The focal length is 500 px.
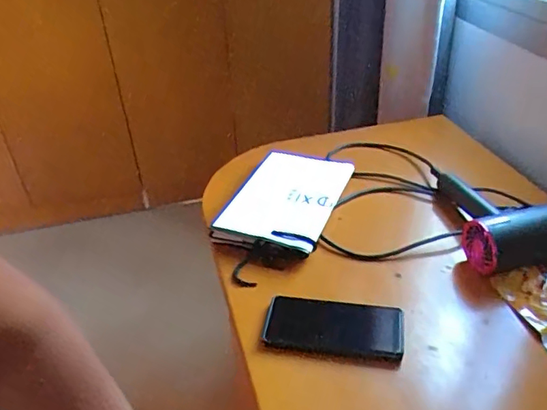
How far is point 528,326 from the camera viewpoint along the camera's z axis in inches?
22.35

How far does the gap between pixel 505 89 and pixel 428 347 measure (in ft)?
2.46

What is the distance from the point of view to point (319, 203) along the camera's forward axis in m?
0.74

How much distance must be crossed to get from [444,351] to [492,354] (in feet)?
0.16

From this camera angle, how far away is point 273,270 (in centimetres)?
67.5

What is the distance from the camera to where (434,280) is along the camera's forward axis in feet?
2.11

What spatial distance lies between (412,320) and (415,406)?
11.3 centimetres

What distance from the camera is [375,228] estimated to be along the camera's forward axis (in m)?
0.75

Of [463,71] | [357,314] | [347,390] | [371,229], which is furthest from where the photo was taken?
[463,71]

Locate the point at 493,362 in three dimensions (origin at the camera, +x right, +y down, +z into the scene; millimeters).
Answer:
(237, 170, 531)

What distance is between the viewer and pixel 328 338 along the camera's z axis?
1.883 ft

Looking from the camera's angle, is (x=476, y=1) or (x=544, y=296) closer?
(x=544, y=296)

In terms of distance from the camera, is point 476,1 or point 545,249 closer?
point 545,249

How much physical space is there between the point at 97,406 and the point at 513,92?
1.04 metres

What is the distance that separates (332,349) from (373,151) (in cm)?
42.8

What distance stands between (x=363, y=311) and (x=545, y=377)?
7.81 inches

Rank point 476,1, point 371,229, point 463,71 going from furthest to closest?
point 463,71, point 476,1, point 371,229

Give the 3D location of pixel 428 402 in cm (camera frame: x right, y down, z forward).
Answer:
(15.9, 20.3, 50.9)

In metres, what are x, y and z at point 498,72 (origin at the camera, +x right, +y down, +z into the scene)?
(0.482, -0.283, 1.057)

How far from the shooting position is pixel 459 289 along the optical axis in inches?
24.94

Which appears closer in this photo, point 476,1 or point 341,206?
point 341,206

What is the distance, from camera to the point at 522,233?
2.066 feet

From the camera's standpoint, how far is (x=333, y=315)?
1.939ft
